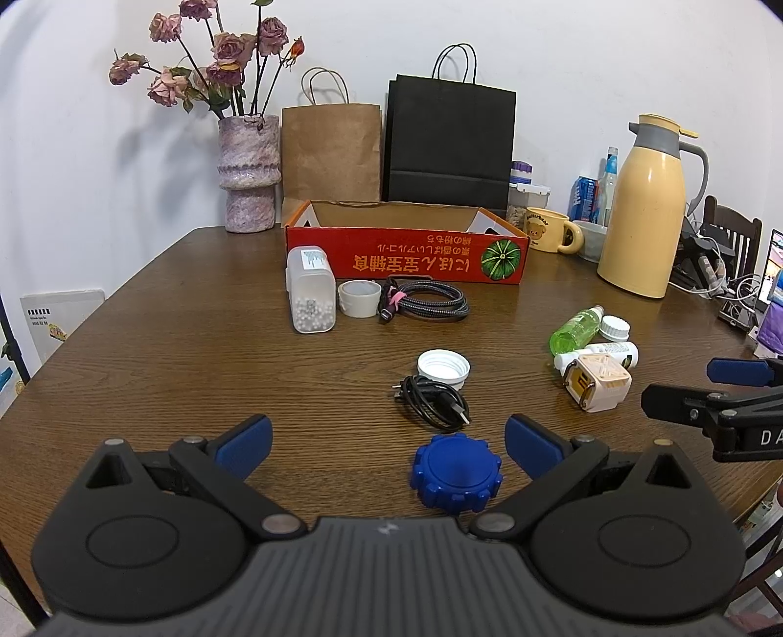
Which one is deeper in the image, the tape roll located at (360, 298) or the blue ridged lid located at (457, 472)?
tape roll
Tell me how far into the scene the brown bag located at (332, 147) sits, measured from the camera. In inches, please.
26.4
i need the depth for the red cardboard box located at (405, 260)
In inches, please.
18.4
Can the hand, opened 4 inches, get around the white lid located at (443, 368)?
yes
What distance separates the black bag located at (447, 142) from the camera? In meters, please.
0.647
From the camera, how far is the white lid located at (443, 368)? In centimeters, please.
28.2
